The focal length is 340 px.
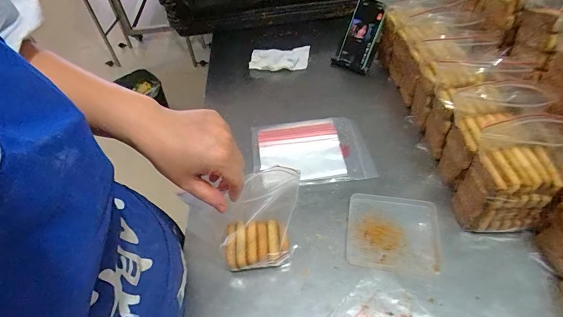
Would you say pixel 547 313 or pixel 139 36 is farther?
pixel 139 36

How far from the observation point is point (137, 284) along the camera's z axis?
14.09 inches

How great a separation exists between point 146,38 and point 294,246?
2.52m

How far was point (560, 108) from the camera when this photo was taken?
49.7 cm

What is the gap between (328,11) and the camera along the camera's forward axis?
1033mm

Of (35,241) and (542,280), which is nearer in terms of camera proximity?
(35,241)

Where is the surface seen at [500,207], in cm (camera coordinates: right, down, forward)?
(32.6, 7.3, 50.3)

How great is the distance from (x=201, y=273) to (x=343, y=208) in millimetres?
264

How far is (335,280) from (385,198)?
0.568ft

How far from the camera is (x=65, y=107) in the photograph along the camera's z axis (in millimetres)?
237

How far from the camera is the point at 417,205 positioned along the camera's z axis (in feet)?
1.94

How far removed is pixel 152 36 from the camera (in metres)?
2.54

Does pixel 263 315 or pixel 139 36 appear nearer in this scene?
pixel 263 315

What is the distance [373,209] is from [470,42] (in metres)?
0.35

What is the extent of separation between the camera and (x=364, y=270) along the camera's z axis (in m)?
0.53

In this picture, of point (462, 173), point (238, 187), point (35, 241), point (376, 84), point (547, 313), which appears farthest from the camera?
point (376, 84)

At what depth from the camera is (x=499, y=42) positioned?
623mm

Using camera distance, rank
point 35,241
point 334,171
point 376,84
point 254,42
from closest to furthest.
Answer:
point 35,241, point 334,171, point 376,84, point 254,42

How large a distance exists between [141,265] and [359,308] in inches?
12.20

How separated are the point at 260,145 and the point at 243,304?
0.997 ft

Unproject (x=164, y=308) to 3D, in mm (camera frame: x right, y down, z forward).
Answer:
(-133, 170, 385)

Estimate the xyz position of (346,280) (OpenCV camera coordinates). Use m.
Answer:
(0.100, 0.187, 0.519)

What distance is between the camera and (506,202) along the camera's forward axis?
496mm
